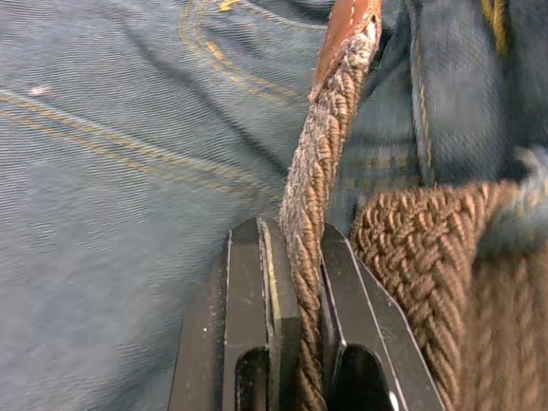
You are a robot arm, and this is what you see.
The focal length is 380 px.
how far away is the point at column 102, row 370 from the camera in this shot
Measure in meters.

It's 0.116 metres away.

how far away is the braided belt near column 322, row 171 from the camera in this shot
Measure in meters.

It's 0.072 metres away.

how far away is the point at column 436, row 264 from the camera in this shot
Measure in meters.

It's 0.069 metres away.

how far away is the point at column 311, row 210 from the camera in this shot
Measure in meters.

It's 0.070 metres away.

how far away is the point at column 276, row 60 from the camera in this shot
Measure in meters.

It's 0.158 metres away.

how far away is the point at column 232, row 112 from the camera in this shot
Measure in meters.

It's 0.149 metres away.

